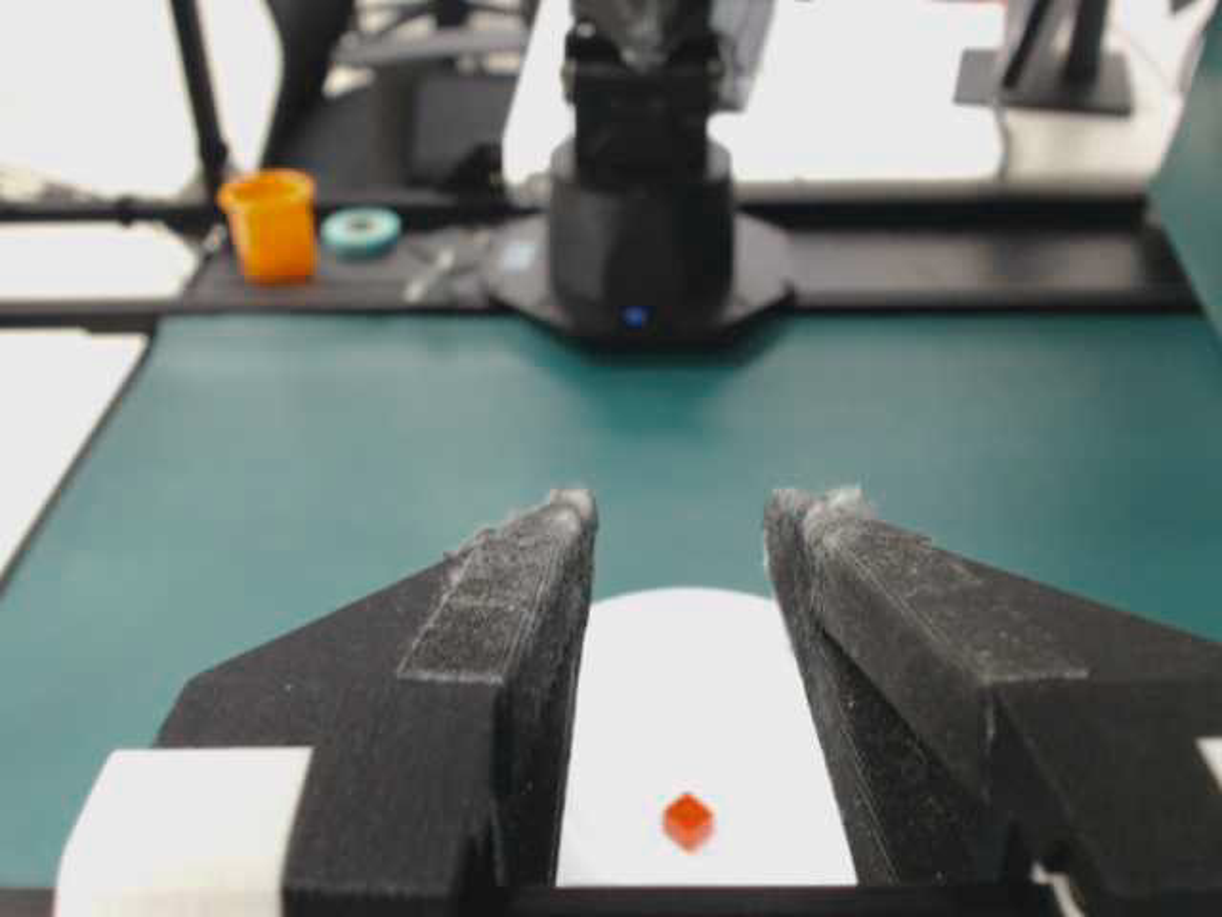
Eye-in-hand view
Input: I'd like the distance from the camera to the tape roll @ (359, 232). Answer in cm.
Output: Roughly 79.6 cm from the viewpoint.
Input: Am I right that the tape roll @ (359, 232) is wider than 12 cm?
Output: no
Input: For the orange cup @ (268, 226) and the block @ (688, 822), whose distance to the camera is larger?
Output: Looks like the orange cup.
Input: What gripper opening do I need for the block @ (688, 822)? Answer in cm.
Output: Something like 1.8 cm.
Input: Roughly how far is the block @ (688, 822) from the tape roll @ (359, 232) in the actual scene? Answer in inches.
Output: Approximately 19.5 in.
